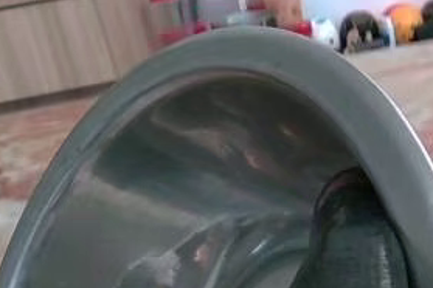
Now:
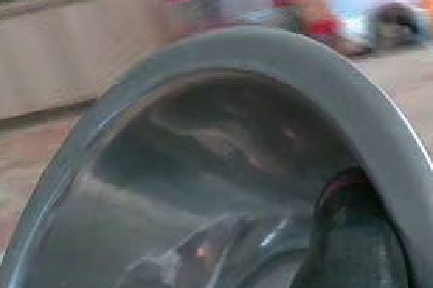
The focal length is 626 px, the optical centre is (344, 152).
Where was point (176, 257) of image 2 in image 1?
moved
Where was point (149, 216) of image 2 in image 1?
moved
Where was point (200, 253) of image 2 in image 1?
moved
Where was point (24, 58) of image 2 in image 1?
[20, 47]
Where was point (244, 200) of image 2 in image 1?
moved
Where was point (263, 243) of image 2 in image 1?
moved
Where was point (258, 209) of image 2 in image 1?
moved
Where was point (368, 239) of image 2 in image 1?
on the gripper
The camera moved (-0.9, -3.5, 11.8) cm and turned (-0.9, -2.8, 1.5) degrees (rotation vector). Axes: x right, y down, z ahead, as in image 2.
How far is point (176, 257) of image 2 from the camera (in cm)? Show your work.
Same point in image 1: it moved, so can't triangulate
Estimated depth ≈ 14.7 cm
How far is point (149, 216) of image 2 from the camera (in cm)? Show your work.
Same point in image 1: it moved, so can't triangulate
Estimated depth ≈ 14.3 cm
